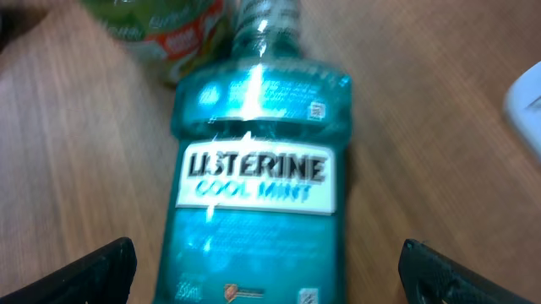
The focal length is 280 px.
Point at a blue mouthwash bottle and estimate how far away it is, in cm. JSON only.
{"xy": [254, 244], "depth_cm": 9.0}
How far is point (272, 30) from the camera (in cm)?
12.4
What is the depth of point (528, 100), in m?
0.12
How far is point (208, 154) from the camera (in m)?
0.10
